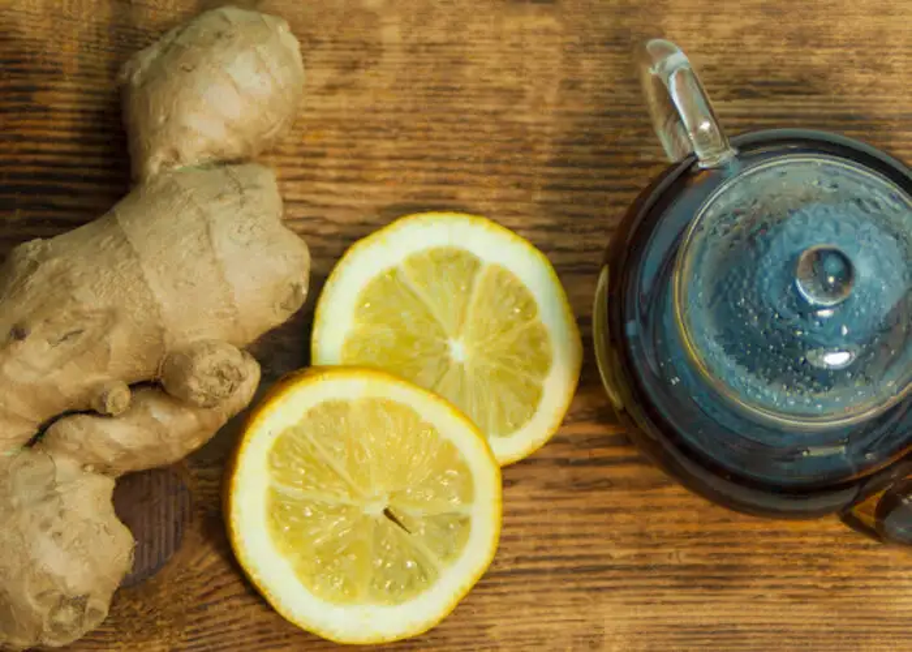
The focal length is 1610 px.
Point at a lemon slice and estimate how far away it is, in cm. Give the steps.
Position in the image: (361, 503)
Edge pixels: (262, 404), (457, 600)
Apparent size = sqrt((457 - 262)^2 + (600 - 404)^2) = 276 px
True size ≈ 6.8 cm
Depth = focal length * true size / apparent size = 1610 * 6.8 / 276 = 39.7 cm
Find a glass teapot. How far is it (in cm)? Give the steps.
Position in the image: (765, 314)
Edge pixels: (671, 44), (820, 514)
Apparent size = sqrt((820 - 671)^2 + (514 - 44)^2) = 493 px
True size ≈ 10.8 cm
Depth = focal length * true size / apparent size = 1610 * 10.8 / 493 = 35.3 cm
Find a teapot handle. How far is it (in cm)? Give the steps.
Position in the image: (682, 107)
Edge pixels: (648, 42), (712, 167)
Apparent size = sqrt((712 - 648)^2 + (167 - 42)^2) = 140 px
True size ≈ 3.2 cm
Depth = focal length * true size / apparent size = 1610 * 3.2 / 140 = 36.8 cm
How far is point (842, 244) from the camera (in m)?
0.337
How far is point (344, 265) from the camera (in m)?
0.405
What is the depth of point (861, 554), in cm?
42.0
